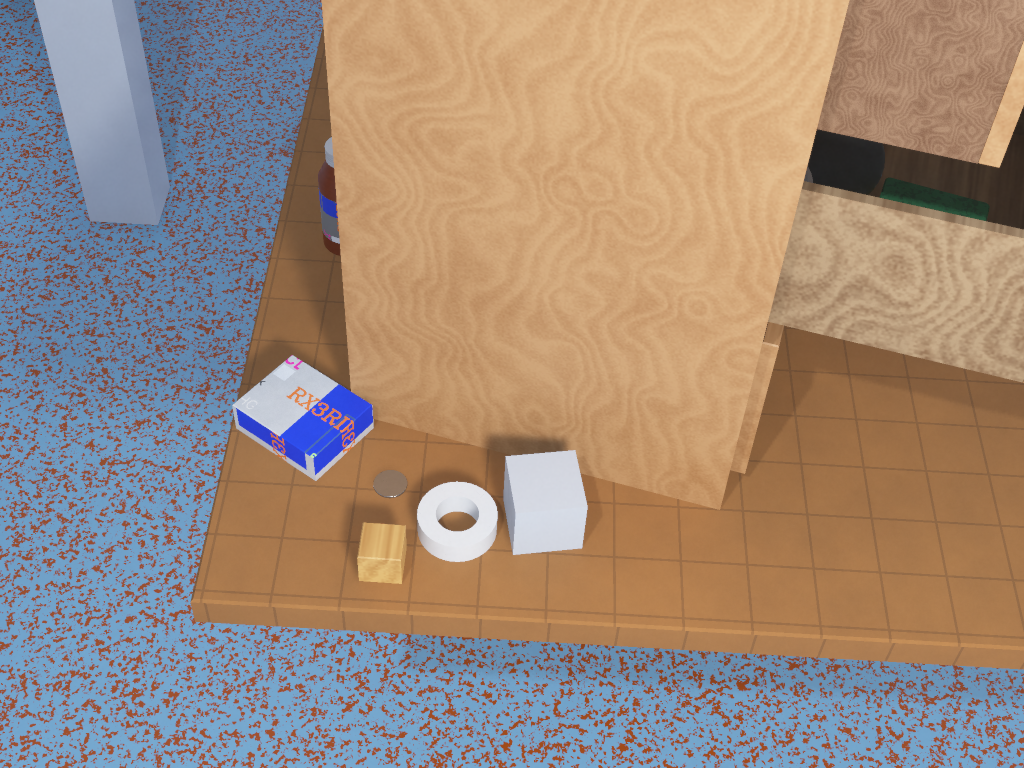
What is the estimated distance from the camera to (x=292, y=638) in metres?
1.93

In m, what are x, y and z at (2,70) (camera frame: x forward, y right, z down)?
(2.750, -1.008, -0.620)

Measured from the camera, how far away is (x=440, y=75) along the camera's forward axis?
83.6 cm

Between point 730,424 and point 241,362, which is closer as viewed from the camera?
point 730,424

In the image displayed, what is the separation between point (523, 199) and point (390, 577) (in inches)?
11.58

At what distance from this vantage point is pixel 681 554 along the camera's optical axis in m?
1.03

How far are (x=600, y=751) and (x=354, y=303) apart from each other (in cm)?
101.5

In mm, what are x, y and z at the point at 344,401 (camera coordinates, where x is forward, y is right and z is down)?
(1076, -130, 14)

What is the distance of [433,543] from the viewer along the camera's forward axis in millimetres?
1009

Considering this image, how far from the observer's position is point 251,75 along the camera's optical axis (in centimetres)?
276.9

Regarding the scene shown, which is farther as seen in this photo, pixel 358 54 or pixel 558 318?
pixel 558 318

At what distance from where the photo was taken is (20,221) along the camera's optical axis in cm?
246.5

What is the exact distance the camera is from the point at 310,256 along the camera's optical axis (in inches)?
48.18

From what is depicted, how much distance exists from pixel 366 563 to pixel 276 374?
190 mm

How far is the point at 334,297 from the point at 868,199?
506 mm

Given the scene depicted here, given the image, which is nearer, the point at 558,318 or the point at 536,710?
the point at 558,318

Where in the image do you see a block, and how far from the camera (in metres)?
(382, 553), 0.983 metres

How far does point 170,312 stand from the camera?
2.33m
